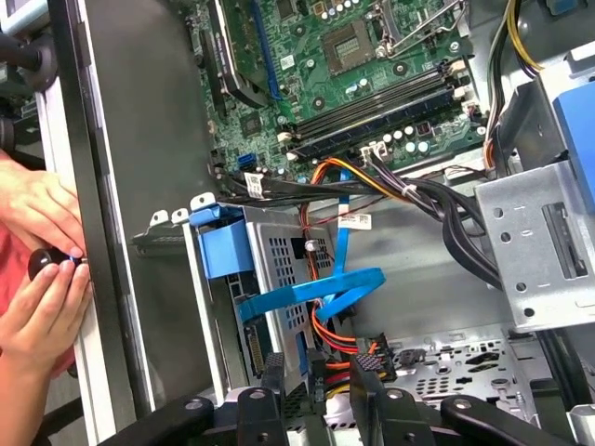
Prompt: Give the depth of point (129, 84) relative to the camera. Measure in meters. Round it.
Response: about 0.28 m

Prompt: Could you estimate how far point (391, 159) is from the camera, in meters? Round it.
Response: about 0.31 m

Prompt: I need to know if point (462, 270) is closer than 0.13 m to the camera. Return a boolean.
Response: false

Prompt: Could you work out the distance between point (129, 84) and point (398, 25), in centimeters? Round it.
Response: about 22 cm

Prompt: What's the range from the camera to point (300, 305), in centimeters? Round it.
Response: about 25 cm

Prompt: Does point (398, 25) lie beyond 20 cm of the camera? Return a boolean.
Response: true

